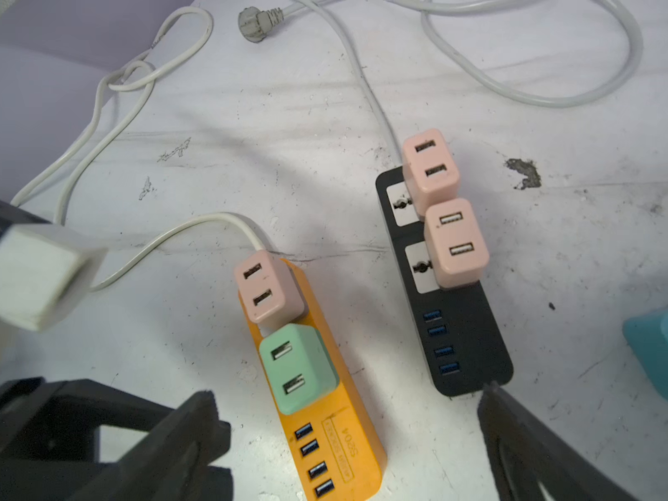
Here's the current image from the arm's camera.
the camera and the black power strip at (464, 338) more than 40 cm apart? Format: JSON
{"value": false}
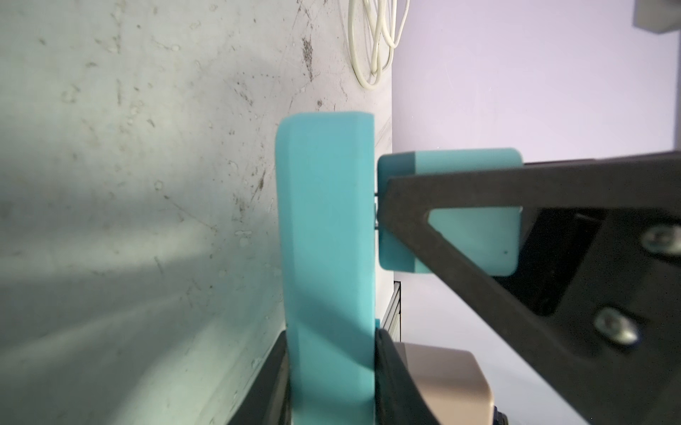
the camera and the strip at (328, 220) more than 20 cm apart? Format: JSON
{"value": false}
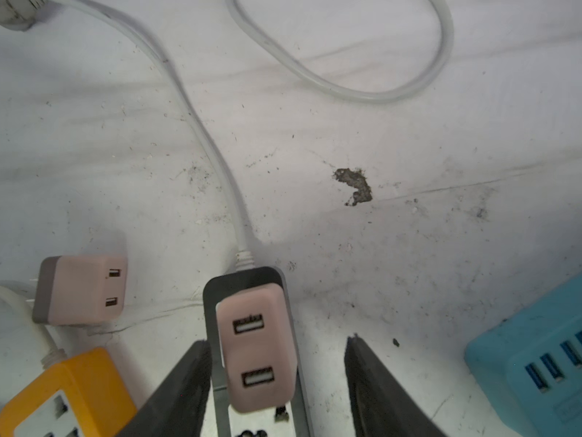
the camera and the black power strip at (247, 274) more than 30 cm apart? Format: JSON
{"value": false}
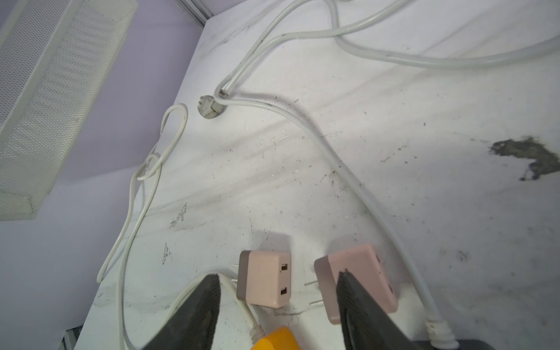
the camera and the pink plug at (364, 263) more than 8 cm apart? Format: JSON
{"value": true}
